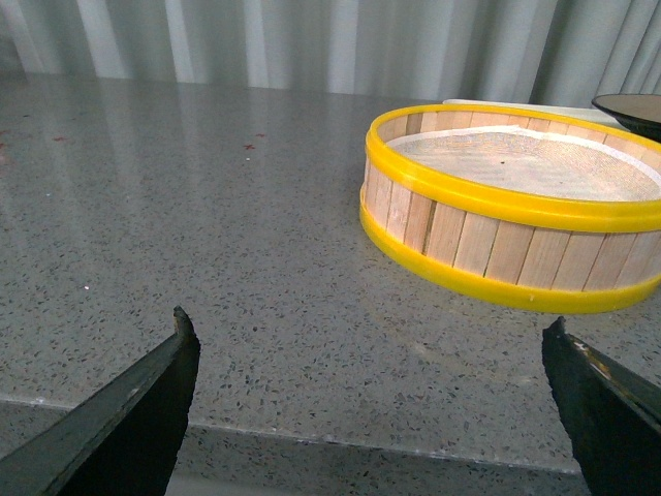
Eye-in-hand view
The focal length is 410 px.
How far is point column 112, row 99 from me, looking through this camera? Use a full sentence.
Looking through the camera, point column 112, row 99 is about 65.5 centimetres away.
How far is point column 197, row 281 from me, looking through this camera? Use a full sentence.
Looking through the camera, point column 197, row 281 is about 24.3 centimetres away.
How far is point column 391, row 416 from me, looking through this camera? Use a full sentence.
Looking through the camera, point column 391, row 416 is about 17.0 centimetres away.
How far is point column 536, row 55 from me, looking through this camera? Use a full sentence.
Looking through the camera, point column 536, row 55 is about 69.4 centimetres away.
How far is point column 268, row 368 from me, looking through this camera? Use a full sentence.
Looking through the camera, point column 268, row 368 is about 18.9 centimetres away.
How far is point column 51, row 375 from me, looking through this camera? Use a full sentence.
Looking through the camera, point column 51, row 375 is about 18.0 centimetres away.
